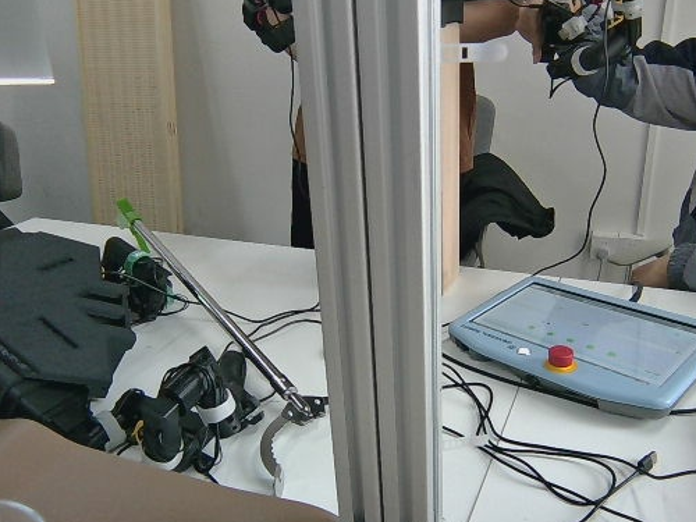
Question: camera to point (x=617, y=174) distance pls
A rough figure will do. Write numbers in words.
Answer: Two hundred twelve centimetres.

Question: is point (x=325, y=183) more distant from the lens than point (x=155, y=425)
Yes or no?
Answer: No.

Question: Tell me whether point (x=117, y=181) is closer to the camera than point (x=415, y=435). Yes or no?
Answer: No.

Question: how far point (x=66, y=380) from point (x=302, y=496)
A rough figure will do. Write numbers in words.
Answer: Twenty-seven centimetres.

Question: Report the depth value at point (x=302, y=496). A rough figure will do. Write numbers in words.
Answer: Sixty-one centimetres.

